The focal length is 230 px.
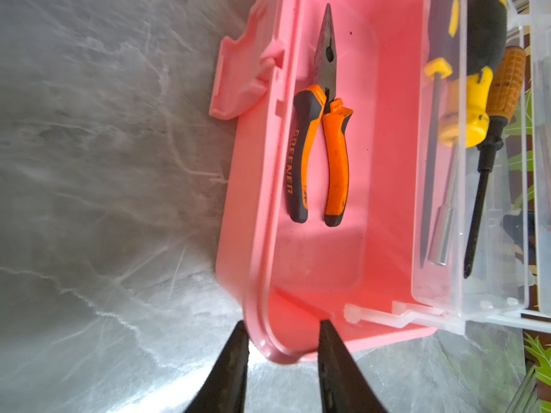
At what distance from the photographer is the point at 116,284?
0.406 ft

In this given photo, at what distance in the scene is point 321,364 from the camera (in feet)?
0.283

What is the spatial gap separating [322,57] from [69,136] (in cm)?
16.2

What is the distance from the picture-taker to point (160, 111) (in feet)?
0.449

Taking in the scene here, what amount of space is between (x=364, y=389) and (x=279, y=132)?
0.084 m

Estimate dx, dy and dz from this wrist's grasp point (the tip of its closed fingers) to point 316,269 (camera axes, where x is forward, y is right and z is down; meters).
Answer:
(0.089, 0.031, -0.003)

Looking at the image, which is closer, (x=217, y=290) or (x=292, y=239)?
(x=217, y=290)

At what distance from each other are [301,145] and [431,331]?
0.140 metres

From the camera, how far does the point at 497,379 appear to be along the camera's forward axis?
0.387 metres

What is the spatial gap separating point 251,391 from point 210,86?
7.58 inches

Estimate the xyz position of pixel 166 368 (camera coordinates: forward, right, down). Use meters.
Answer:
(0.134, -0.061, 0.086)

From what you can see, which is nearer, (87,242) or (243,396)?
(243,396)

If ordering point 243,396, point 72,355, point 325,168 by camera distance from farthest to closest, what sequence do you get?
point 325,168, point 72,355, point 243,396

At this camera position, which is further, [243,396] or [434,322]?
[434,322]

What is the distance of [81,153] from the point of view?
119mm

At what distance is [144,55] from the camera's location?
0.134 meters

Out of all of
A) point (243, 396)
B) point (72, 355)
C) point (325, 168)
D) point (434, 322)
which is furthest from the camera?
point (325, 168)

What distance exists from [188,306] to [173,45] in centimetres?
14.7

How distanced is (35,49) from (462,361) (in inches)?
20.23

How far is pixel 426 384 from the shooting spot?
0.891 feet

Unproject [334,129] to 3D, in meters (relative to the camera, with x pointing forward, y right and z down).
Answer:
(0.176, 0.045, -0.055)

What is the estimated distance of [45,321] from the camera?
110mm

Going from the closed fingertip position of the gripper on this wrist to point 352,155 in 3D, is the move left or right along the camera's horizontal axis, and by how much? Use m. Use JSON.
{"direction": "right", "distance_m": 0.065}

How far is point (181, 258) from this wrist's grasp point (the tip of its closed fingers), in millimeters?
76

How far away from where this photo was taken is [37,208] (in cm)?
11.0

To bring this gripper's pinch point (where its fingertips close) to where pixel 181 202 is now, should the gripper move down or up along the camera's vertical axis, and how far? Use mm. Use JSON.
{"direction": "up", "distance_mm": 52}

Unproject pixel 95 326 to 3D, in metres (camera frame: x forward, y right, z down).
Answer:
(0.119, -0.089, 0.056)
